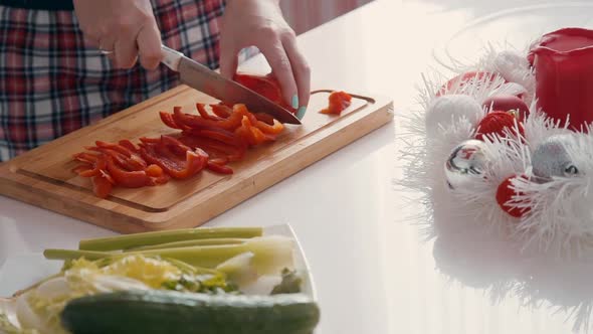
1. Is it the silver bauble seen at (x=465, y=163) or the kitchen knife that's farther from the camera?
kitchen knife
2. Is the red bauble seen at (x=465, y=79) less than 1 m from the camera? Return a boolean.
false
3. camera to the spot at (x=373, y=202) distance pls
Measure in m. Roughly is fine. Number only.
1.7
4. Estimate the real-world distance between the silver bauble seen at (x=465, y=163) and the red bauble seen at (x=465, y=79). Measure in m. Roughly is fine. Number only.
0.2
5. Quick one: the spot at (x=575, y=15) nearer the lens than the spot at (x=115, y=200)? Return a boolean.
false
6. Where along the depth axis is the spot at (x=150, y=53), counting from the camera, in m? Roughly is fine. Number only.
1.8
